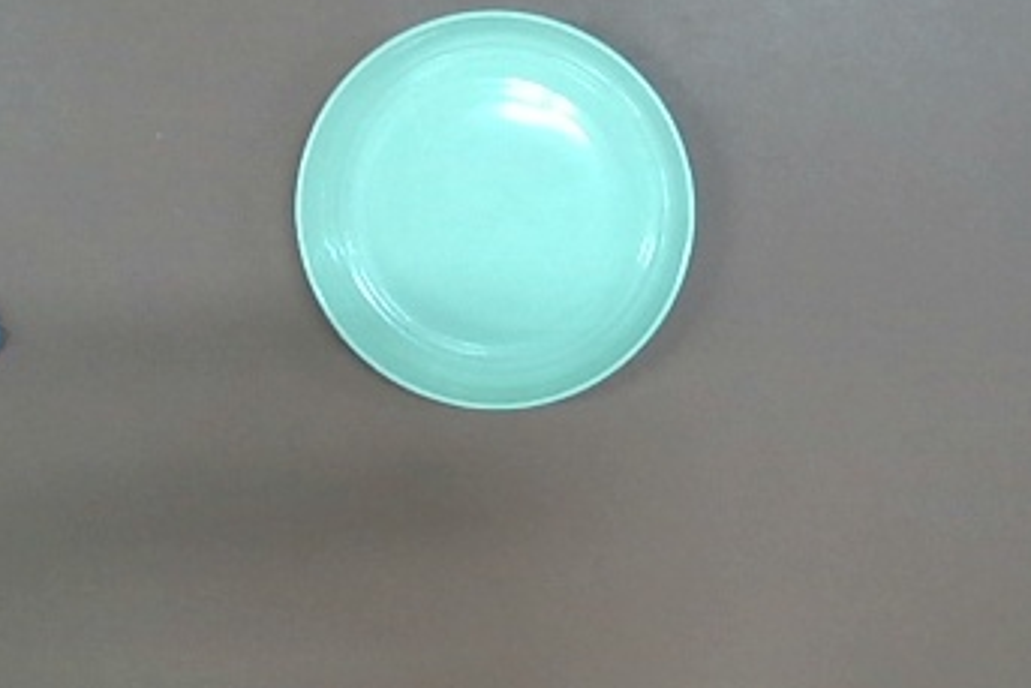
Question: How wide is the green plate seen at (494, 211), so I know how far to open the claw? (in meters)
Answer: Best guess: 0.199 m.

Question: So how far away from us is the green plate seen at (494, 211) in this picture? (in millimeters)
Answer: Somewhere near 600 mm.

